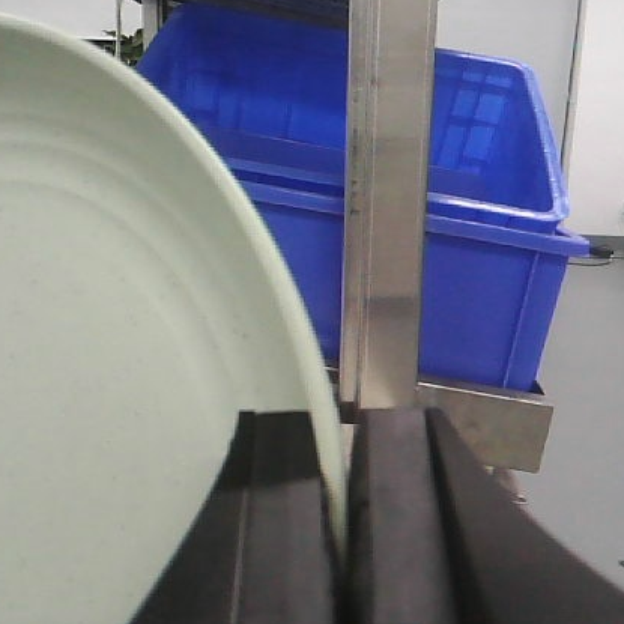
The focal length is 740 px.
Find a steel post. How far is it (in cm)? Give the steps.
Position in the image: (387, 149)
Opposite edges: (346, 163), (427, 167)
Size in pixels = √((427 − 346)² + (167 − 163)²) = 81 px
True size ≈ 6.8 cm
Depth = focal length × true size ÷ size in pixels = 740 × 6.8 ÷ 81 = 62.1 cm
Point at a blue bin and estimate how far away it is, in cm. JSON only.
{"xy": [462, 211], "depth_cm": 67.1}
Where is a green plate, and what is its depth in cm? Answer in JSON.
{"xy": [57, 376], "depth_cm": 15.7}
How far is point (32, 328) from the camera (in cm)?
15.8
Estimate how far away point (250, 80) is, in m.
0.93
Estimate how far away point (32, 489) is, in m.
0.16
